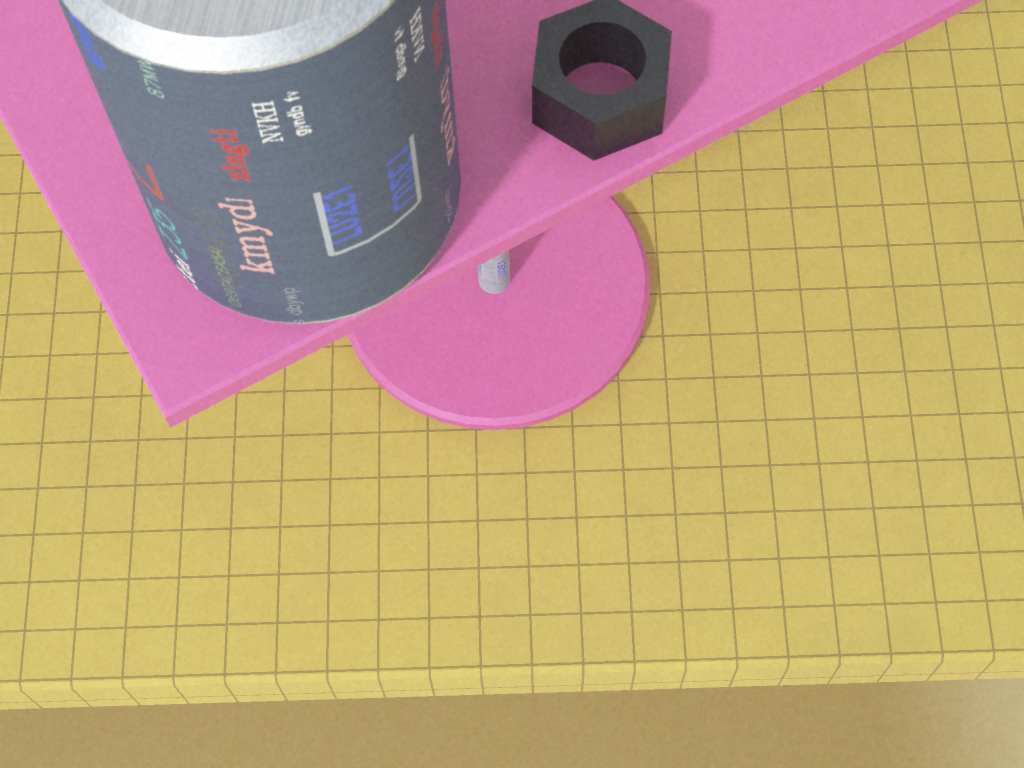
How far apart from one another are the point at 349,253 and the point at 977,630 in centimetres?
30.1

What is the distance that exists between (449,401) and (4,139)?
209mm

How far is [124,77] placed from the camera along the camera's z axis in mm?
310

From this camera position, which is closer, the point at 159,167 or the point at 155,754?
the point at 159,167

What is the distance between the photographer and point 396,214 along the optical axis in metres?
0.364

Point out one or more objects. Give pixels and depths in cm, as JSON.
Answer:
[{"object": "nut", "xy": [600, 43], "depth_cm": 41.6}]

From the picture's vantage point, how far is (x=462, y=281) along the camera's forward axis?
61.8cm

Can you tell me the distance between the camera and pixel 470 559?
0.583m

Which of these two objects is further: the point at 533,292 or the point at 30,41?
the point at 533,292

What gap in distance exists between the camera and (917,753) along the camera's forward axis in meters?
1.171

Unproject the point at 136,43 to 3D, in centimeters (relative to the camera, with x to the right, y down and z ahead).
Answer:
(-6.6, -6.0, 29.9)

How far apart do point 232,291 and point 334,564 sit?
0.716ft

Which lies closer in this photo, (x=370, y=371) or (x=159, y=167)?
(x=159, y=167)

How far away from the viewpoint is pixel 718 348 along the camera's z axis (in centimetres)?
61.4

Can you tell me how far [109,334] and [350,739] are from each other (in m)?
0.623

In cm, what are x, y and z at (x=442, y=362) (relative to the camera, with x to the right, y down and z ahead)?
(-2.5, -0.8, 60.5)

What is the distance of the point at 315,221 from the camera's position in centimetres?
34.9

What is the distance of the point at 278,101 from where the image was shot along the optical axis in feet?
1.011
